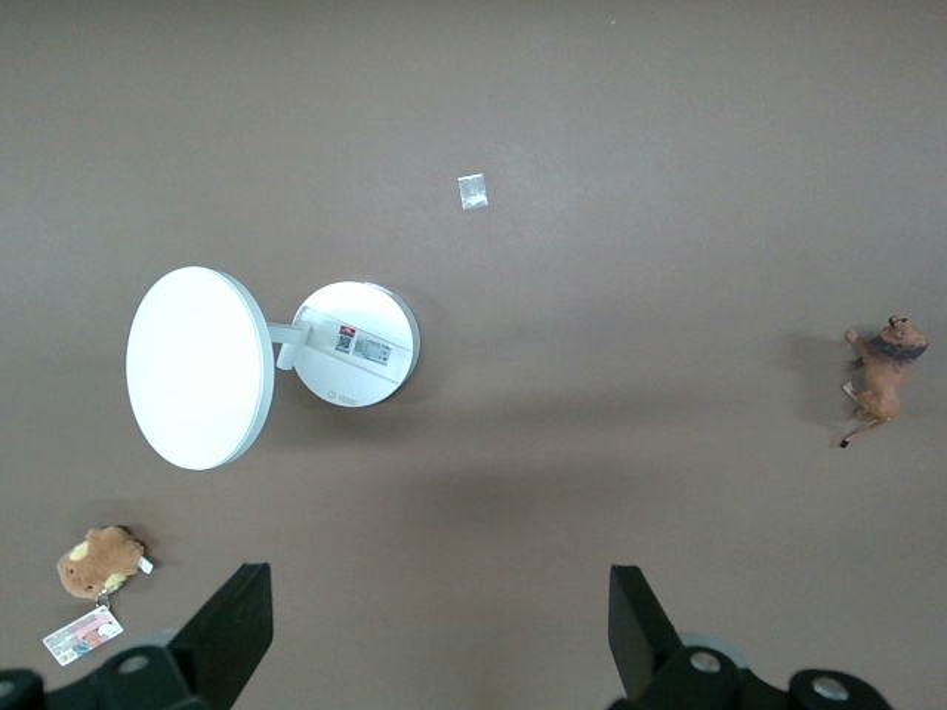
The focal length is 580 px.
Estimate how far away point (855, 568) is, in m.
0.562
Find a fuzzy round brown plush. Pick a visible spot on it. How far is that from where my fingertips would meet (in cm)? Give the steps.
Where the fingertips would meet: pixel (442, 578), depth ≈ 16.4 cm
Fuzzy round brown plush: pixel (99, 562), depth ≈ 57.8 cm
Ahead = object depth − fingertip depth = 57.8 − 16.4 = 41.4 cm
Right of the fingertips ≈ -37.5 cm
Down from the fingertips ≈ 14.3 cm
Distance = √(ahead² + right² + down²) = √(41.4² + (-37.5)² + 14.3²) = 57.7 cm
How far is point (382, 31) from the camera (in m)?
0.525
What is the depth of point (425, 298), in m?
0.555
